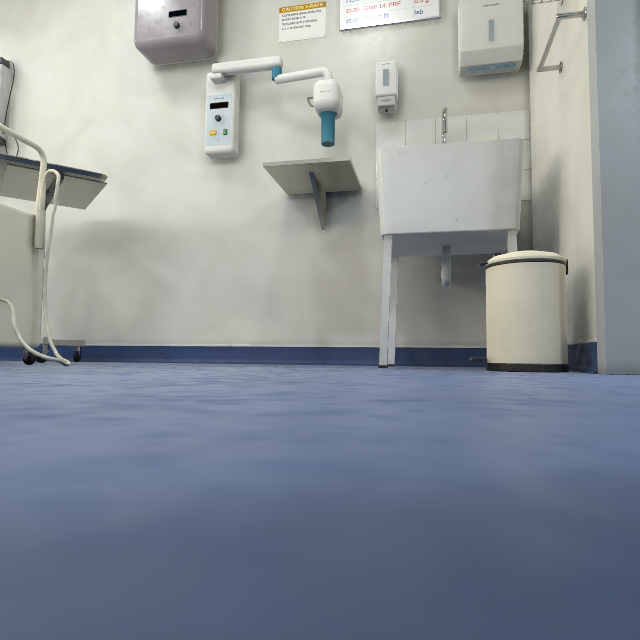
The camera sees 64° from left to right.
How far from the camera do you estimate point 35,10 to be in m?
3.140

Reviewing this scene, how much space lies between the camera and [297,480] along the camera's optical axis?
15.5 cm

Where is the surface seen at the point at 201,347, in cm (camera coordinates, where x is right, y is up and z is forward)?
(-63.8, -14.8, 273.3)

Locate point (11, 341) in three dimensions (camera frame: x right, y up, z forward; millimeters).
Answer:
(-1055, -74, 1737)

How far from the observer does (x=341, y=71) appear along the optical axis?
8.810ft

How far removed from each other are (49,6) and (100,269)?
5.578 feet

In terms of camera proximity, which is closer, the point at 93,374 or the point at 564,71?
the point at 93,374

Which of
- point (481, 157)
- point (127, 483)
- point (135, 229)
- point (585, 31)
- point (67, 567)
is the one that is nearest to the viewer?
point (67, 567)

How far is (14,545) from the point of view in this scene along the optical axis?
0.100 metres

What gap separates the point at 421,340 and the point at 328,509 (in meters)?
2.419

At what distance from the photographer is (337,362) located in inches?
101.01

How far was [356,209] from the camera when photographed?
2612mm

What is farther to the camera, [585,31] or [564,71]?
[564,71]

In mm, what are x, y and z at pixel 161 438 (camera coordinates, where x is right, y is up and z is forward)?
(-72, -54, 232)

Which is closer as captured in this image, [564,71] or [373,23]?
[564,71]

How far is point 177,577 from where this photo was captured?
0.086 m

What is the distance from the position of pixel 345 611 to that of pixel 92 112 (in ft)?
11.341

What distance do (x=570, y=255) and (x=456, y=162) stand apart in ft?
1.770

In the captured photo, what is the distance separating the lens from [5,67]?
10.153 feet

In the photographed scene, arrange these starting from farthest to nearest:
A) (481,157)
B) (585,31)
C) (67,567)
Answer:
(481,157) → (585,31) → (67,567)

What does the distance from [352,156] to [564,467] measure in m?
2.621

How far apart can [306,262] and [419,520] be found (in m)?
2.555

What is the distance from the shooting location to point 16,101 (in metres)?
3.119
